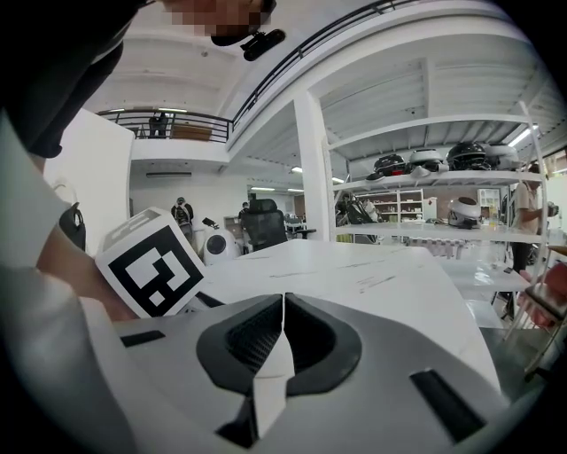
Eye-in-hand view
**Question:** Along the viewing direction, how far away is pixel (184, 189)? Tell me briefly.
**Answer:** It's roughly 10.9 feet from the lens.

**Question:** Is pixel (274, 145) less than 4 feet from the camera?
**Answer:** no

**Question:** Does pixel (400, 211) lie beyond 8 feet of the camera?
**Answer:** yes

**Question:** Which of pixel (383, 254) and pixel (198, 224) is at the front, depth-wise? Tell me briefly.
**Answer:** Pixel (383, 254) is nearer.

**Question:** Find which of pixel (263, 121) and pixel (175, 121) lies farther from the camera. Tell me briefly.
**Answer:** It would be pixel (175, 121).

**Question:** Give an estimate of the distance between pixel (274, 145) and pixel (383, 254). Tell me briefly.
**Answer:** My estimate is 10.5 feet.

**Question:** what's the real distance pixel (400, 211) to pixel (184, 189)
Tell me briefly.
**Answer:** I'd say 24.2 feet.

